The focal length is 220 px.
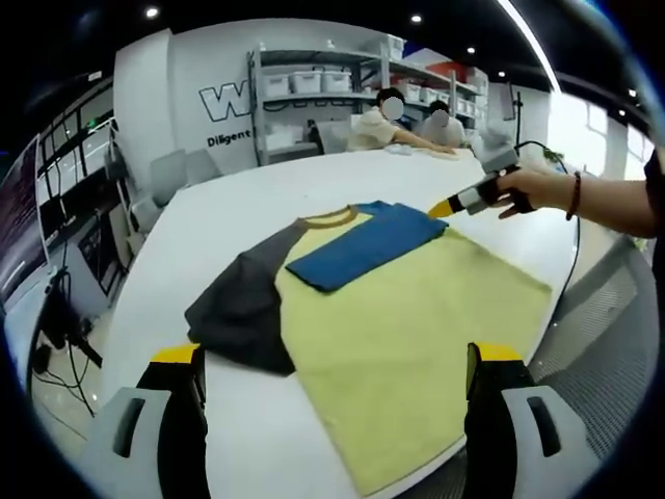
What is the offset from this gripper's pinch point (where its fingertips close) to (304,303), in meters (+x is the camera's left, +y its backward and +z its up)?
(0.037, -0.137, -0.014)

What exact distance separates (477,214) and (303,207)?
0.426 m

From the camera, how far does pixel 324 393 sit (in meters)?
0.167

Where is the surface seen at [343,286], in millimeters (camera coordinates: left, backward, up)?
(-7, -283, -48)

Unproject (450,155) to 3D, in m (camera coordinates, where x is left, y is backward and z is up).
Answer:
(-0.678, -1.116, 0.566)

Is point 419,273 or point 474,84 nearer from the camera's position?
point 419,273

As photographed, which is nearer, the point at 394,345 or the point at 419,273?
the point at 394,345

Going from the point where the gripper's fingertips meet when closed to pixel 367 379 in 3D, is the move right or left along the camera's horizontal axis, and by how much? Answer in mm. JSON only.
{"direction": "right", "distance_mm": 30}

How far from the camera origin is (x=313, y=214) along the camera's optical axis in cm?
47.8

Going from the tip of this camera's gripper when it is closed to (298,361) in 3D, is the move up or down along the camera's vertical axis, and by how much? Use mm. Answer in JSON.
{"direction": "down", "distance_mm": 59}

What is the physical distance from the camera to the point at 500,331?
7.78 inches

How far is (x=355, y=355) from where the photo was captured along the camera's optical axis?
20.0 centimetres

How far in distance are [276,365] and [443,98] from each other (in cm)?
386.4

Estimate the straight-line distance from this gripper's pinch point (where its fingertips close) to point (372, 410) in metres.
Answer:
0.096

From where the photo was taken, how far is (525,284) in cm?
25.1

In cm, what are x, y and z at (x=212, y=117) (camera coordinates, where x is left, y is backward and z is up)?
(143.7, -190.1, 151.1)

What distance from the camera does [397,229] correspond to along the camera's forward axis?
0.396 meters

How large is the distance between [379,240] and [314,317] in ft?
0.595

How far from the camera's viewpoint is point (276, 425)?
139 millimetres

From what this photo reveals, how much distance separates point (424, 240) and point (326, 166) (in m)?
0.648

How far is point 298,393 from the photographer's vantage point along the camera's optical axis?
16.8 cm

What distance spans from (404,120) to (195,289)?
12.503 feet

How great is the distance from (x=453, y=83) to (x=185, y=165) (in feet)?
12.762

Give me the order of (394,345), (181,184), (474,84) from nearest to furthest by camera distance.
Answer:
(394,345) → (181,184) → (474,84)

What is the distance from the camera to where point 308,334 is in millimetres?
223

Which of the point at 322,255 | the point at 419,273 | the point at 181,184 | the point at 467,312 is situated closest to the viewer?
the point at 467,312

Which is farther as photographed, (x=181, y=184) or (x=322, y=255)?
(x=181, y=184)
